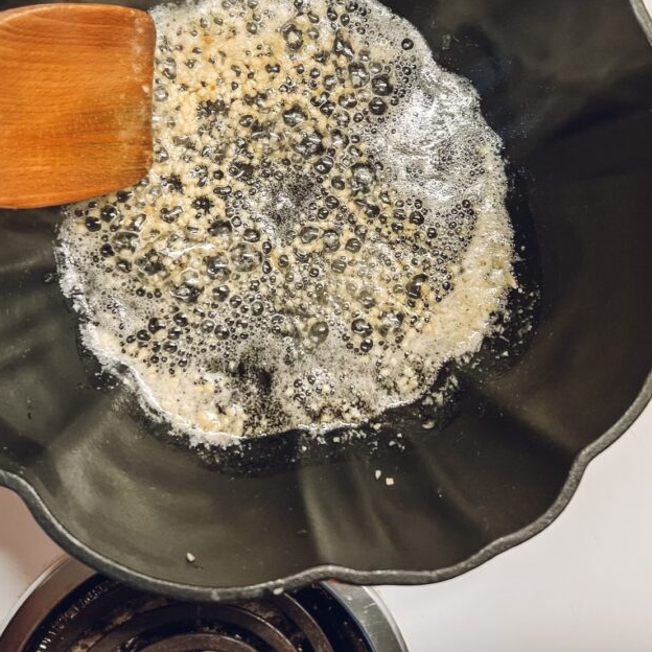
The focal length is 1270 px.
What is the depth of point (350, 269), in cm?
46.4
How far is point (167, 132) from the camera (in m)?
0.462
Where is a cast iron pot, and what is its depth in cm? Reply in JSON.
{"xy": [529, 90], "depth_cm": 44.9}
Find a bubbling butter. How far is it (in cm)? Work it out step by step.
Location: (295, 220)
Opposite edges: (185, 433), (400, 19)
Apparent size = √((400 − 185)² + (433 − 19)²) = 466 px
Real size ≈ 17.1 cm
Depth = focal length × real size / apparent size = 1270 × 17.1 / 466 = 46.6 cm
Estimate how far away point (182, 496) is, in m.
0.428
